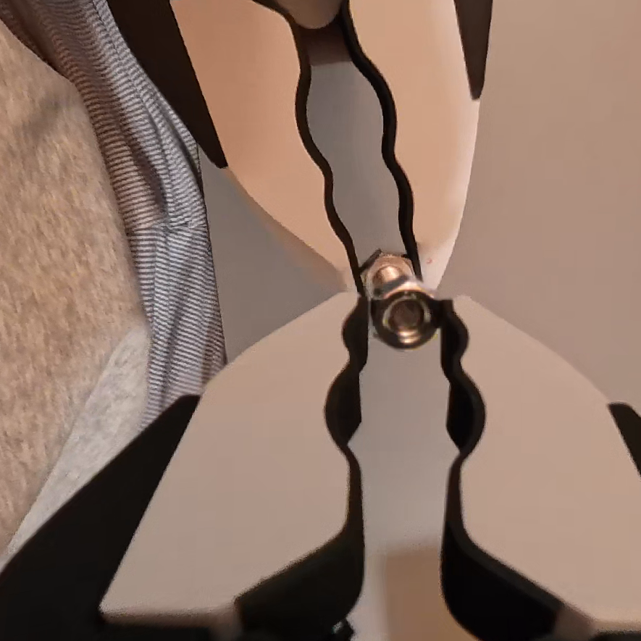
(1) Judge whether the surface at (x=340, y=510) lies more than 130 millimetres away from the camera. Answer yes or no.
Solution: no
(2) Judge whether the surface at (x=597, y=484) lies more than 200 millimetres away from the camera. Answer yes or no.
Solution: no
(3) Judge whether the surface at (x=115, y=329) lies more than 200 millimetres away from the camera. Answer yes or no.
Solution: yes
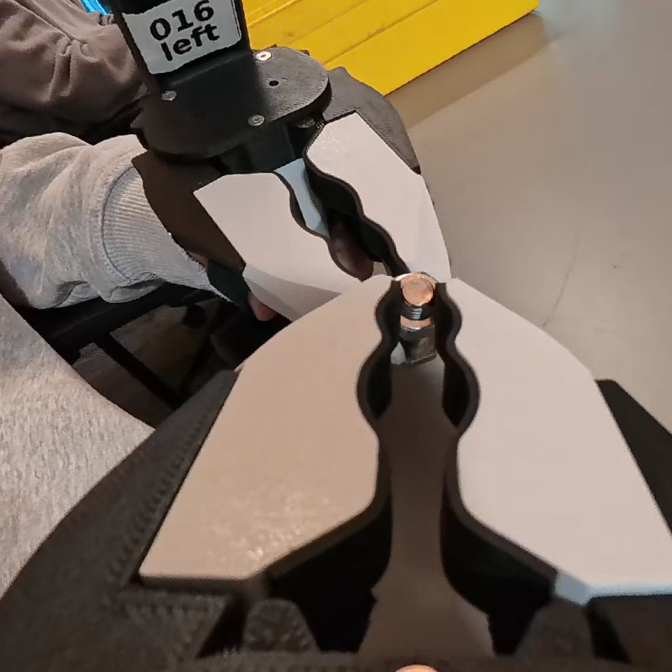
(4) Judge whether the surface at (x=472, y=181) lies more than 500 millimetres away from the camera. Answer yes or no.
Solution: no
(5) Judge whether the surface at (x=541, y=25) lies more than 250 millimetres away from the camera. Answer yes or no.
Solution: yes
(6) Judge whether the surface at (x=142, y=172) lies more than 90 millimetres away from the camera. Answer yes or no.
Solution: yes
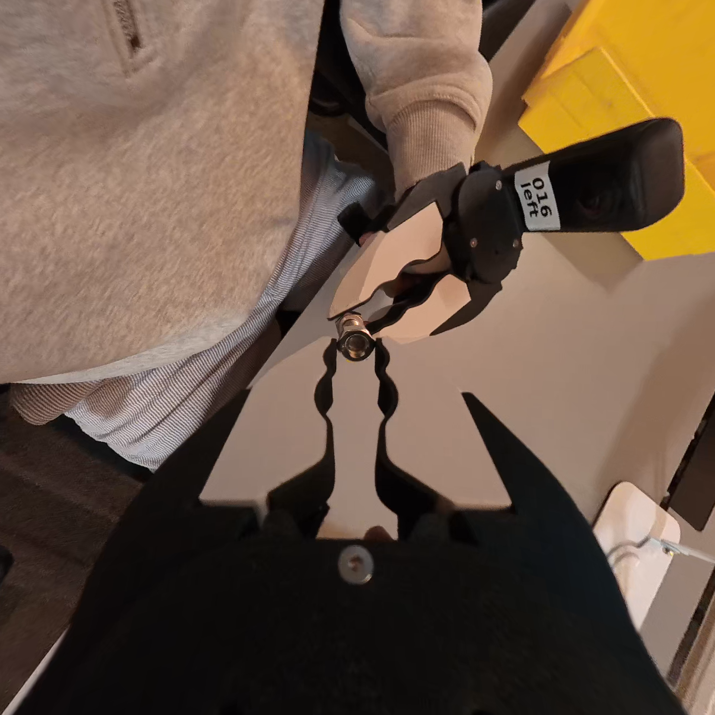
(7) Judge whether the surface at (x=587, y=702) lies more than 21 millimetres away from the camera. Answer yes or no.
Solution: yes
(8) Judge whether the surface at (x=597, y=357) lies more than 1000 millimetres away from the camera. Answer yes or no.
Solution: no
(9) Judge whether the surface at (x=645, y=640) lies more than 300 millimetres away from the camera. Answer yes or no.
Solution: yes
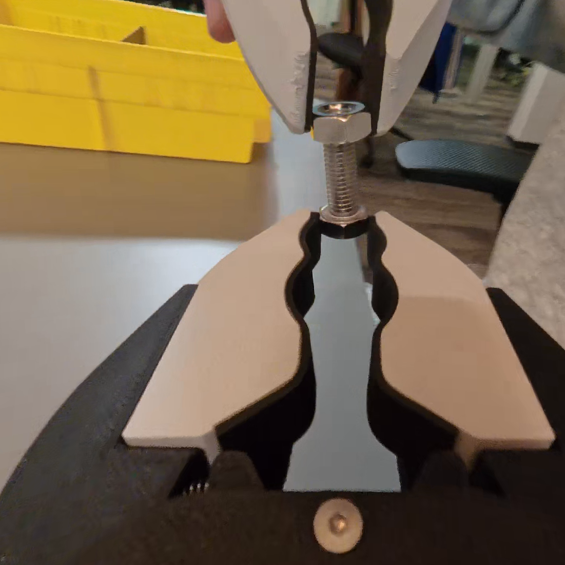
(10) Judge whether the surface at (x=219, y=53) lies more than 300 millimetres away from the camera. Answer yes or no.
Solution: yes
(11) Judge whether the surface at (x=428, y=393) lies more than 30 millimetres away from the camera. Answer yes or no.
Solution: yes
(12) Judge whether the surface at (x=206, y=175) lies more than 700 millimetres away from the camera. Answer yes or no.
Solution: no
